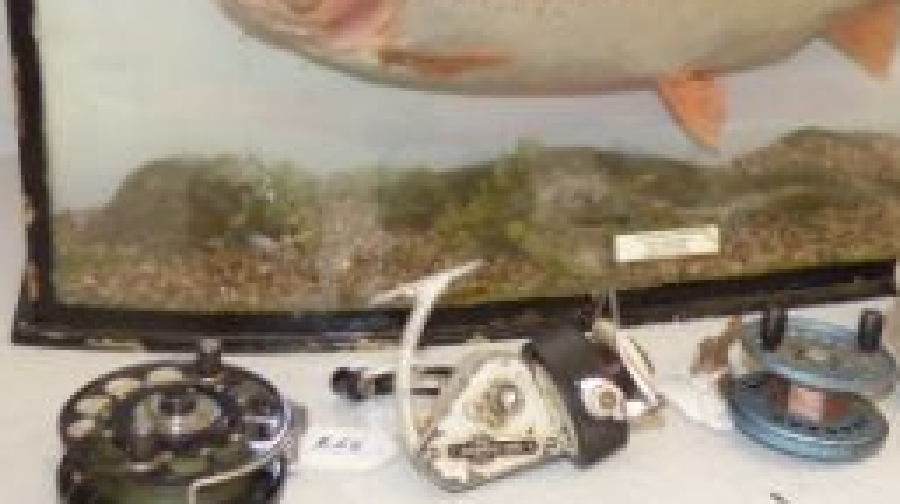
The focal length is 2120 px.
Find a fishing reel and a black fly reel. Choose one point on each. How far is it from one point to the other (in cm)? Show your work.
Fishing reel: pixel (509, 397), depth ≈ 94.3 cm
Black fly reel: pixel (176, 453), depth ≈ 89.6 cm
Difference in the image plane ≈ 14.0 cm
Depth difference = 94.3 - 89.6 = 4.7 cm
Total distance = √(difference in the image plane² + depth difference²) = √(14.0² + 4.7²) = 14.8 cm
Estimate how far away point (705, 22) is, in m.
1.053
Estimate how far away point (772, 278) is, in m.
1.073
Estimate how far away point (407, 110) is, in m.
1.072
